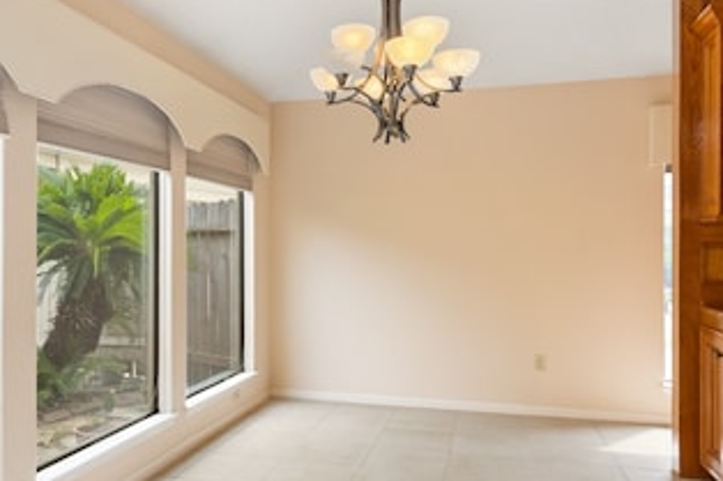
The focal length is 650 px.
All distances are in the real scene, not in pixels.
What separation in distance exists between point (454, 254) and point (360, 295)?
0.83 metres

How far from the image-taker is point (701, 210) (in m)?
3.56

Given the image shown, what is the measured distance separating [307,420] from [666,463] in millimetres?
2296

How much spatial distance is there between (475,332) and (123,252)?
2.83 m

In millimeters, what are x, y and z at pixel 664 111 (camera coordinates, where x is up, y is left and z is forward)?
(925, -2122, 4973)

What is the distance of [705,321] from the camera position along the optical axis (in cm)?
360

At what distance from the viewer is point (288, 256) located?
5.49m

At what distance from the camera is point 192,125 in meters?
3.90

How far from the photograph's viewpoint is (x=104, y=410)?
3370 mm

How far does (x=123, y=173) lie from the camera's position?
3558 millimetres

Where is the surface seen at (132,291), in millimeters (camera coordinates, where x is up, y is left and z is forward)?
(-303, 1385, 3723)

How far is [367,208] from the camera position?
5373mm

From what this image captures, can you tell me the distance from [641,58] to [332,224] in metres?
2.50

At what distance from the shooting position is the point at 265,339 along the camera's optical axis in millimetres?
5382

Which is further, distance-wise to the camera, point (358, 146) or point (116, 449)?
point (358, 146)

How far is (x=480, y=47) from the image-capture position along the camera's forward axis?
431cm

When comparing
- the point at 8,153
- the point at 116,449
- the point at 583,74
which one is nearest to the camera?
the point at 8,153

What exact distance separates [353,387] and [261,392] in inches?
30.0

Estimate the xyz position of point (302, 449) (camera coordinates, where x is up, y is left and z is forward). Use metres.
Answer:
(-1.33, 0.39, 4.08)

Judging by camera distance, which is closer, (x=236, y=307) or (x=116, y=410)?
(x=116, y=410)

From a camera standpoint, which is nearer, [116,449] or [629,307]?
[116,449]

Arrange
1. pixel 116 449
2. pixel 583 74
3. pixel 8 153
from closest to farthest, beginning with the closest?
pixel 8 153, pixel 116 449, pixel 583 74

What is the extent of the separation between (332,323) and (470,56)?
317 centimetres
